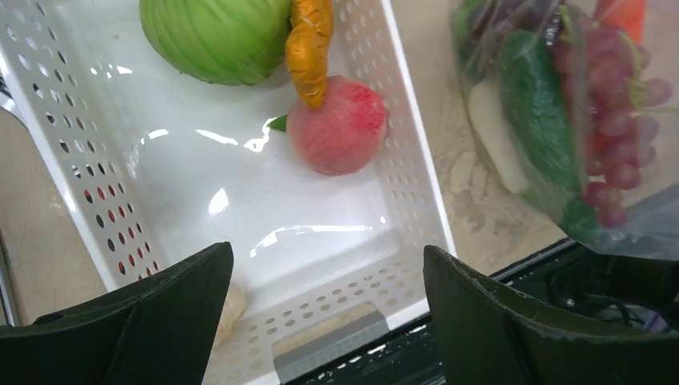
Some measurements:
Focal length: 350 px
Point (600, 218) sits 24.9 centimeters from the camera.
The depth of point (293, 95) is 28.3 centimeters.
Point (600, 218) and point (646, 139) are 6.2 centimeters apart.
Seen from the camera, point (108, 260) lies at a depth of 18.9 centimeters.
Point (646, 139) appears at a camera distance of 21.7 centimeters.
